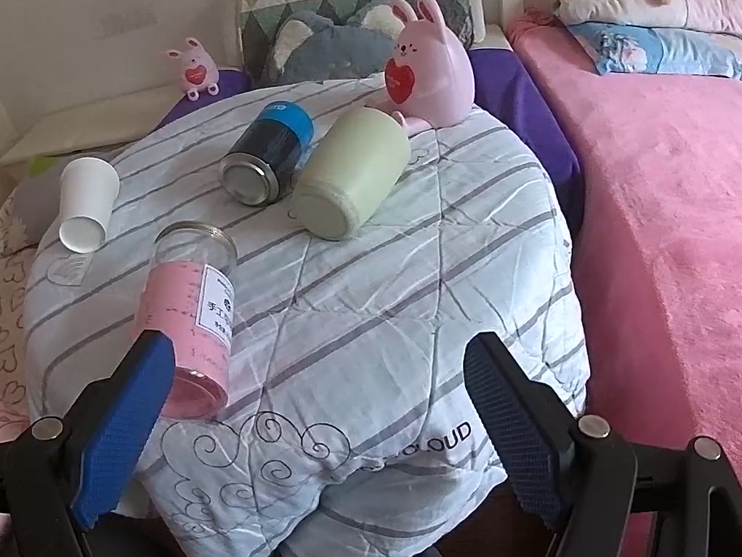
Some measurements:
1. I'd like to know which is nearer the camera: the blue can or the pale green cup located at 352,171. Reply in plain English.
Between the blue can and the pale green cup located at 352,171, the lens is nearest to the pale green cup.
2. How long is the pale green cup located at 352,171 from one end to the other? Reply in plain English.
End to end, the pale green cup located at 352,171 spans about 12.1 centimetres.
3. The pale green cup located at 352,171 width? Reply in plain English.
The pale green cup located at 352,171 is approximately 7.1 centimetres in width.
